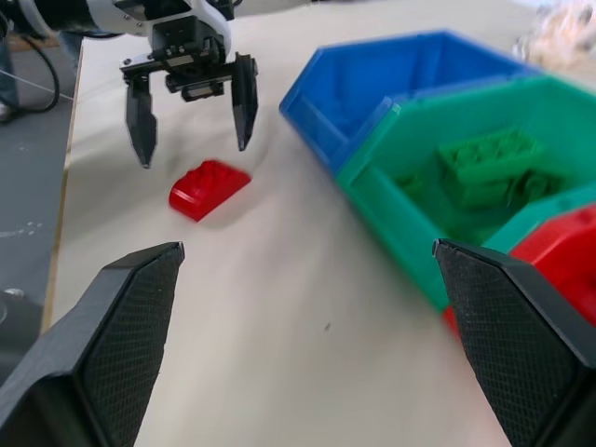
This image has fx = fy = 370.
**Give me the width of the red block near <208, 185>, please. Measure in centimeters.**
3.3cm

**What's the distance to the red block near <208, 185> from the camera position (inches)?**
10.7in

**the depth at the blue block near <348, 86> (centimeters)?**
33.5cm

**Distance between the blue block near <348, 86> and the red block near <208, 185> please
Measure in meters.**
0.162m

